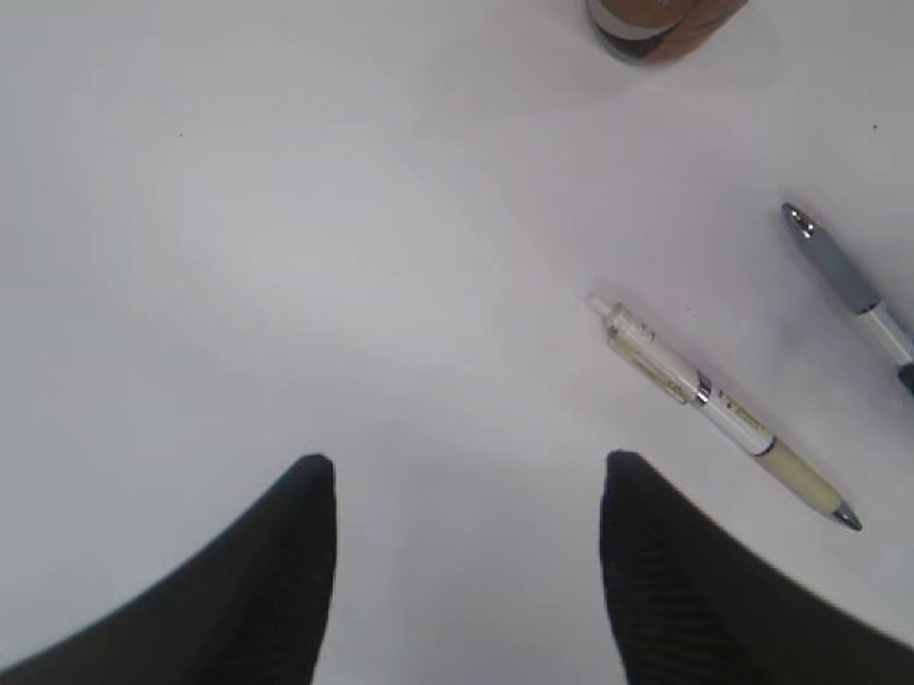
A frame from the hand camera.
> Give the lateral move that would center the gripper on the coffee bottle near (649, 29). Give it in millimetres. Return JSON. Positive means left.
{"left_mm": -67}
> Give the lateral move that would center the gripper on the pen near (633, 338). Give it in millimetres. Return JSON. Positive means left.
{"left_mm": -67}
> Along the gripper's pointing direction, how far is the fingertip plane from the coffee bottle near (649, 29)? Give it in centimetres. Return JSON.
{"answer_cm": 18.3}
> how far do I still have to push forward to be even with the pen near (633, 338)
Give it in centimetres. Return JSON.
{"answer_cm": 15.9}
